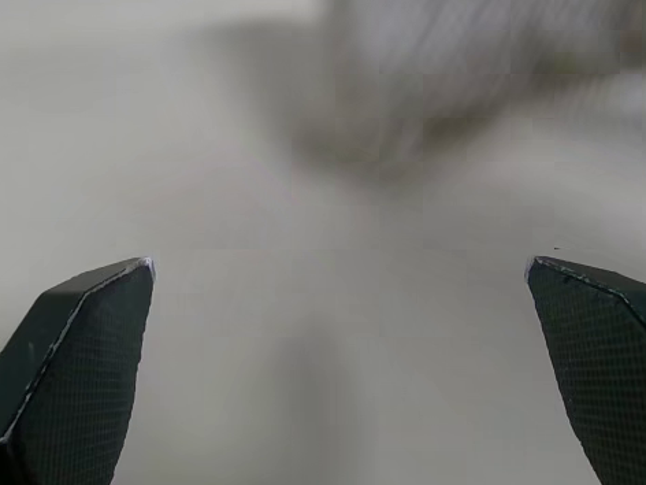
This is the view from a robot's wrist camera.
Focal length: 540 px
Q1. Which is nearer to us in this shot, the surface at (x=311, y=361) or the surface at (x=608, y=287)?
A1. surface at (x=608, y=287)

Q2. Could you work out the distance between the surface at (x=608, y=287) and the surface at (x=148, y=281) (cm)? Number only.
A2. 7.6

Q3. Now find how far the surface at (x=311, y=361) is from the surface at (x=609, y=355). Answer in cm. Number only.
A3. 9.1

